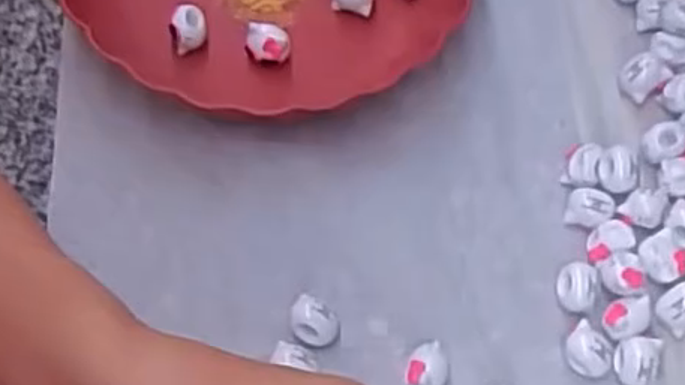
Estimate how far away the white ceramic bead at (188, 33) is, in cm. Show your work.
Opposite edges: (186, 3), (186, 55)
Physical size ≈ 3.1 cm
Size in the image = 55 - 3 = 52 px
Focal length ≈ 910 px
Distance from the camera = focal length * physical size / size in the image = 910 * 3.1 / 52 = 54.2 cm
